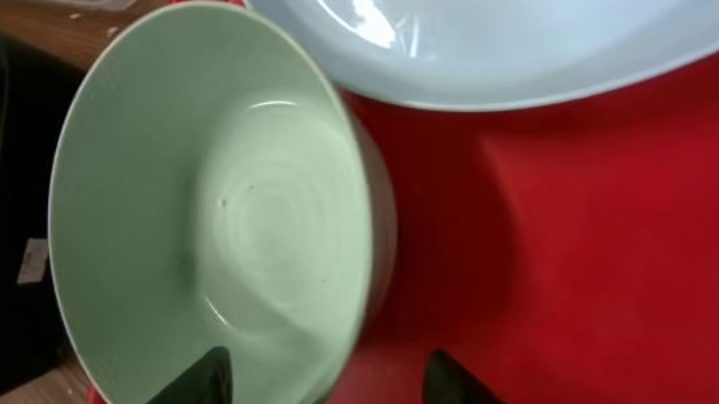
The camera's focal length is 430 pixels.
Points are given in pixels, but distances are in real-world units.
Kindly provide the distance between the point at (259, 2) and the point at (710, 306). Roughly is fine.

~14 cm

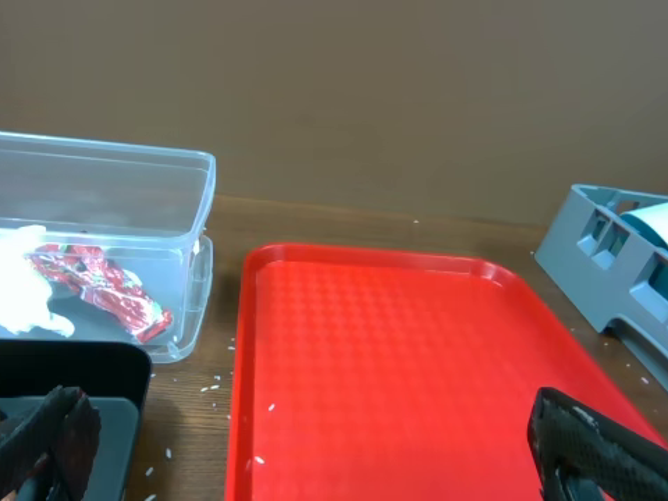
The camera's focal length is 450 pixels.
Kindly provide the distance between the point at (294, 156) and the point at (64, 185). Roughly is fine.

~27 cm

